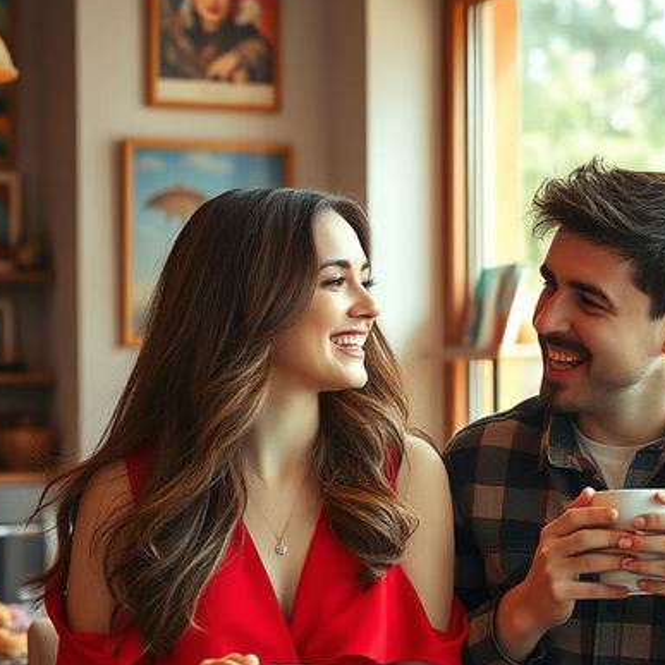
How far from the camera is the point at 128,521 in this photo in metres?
1.98

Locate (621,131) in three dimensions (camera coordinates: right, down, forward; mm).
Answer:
(1131, -788, 6165)

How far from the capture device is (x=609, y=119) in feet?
21.8

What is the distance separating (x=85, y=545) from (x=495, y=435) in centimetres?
60

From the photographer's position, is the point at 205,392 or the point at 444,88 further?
the point at 444,88

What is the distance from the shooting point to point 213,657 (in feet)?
6.34

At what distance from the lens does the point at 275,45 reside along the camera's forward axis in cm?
496

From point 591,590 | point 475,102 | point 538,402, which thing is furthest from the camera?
point 475,102

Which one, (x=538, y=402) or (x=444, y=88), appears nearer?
(x=538, y=402)

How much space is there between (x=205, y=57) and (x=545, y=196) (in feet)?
9.36

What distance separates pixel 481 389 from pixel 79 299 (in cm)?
125

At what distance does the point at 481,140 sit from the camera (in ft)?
15.2

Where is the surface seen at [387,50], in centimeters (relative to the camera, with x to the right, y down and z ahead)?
(16, -82, 465)

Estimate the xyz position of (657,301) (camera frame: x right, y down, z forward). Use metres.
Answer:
(0.44, -0.04, 2.14)

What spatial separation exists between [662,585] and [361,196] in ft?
9.84

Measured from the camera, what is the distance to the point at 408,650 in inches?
78.0

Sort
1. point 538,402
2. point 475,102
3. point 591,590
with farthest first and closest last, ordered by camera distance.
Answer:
point 475,102
point 538,402
point 591,590

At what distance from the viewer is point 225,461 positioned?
2022 millimetres

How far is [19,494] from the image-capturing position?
4.93 m

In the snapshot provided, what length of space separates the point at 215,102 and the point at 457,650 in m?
3.15

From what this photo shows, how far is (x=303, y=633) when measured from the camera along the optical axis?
1.97 m

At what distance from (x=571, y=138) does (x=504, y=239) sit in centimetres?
60

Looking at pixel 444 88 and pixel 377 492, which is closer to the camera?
pixel 377 492
